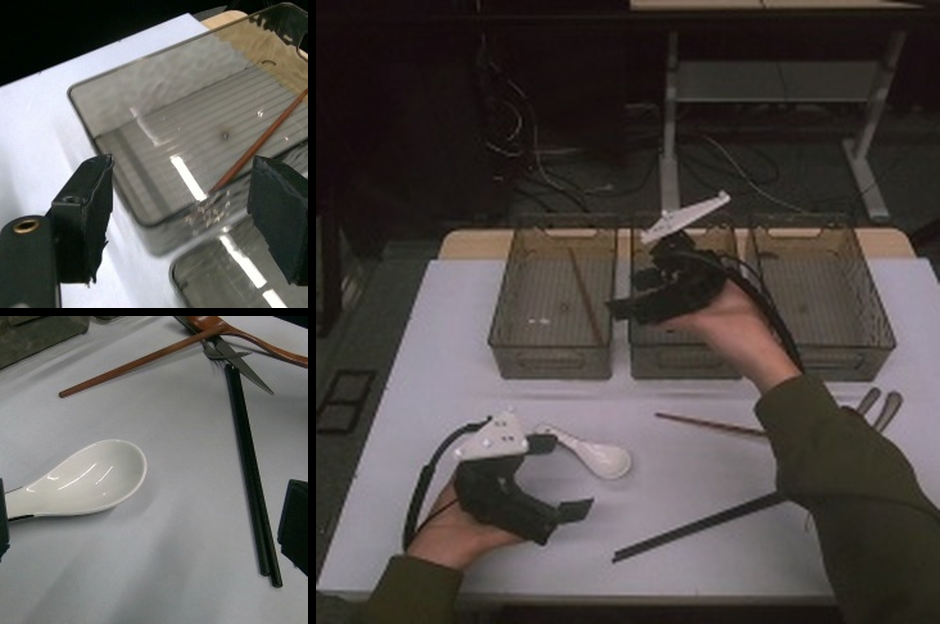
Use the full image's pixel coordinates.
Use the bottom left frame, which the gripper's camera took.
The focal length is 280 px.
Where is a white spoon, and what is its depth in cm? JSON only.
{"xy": [86, 475], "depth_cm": 15.8}
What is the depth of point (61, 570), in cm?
13.2
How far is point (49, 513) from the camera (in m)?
0.138
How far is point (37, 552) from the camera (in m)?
0.135
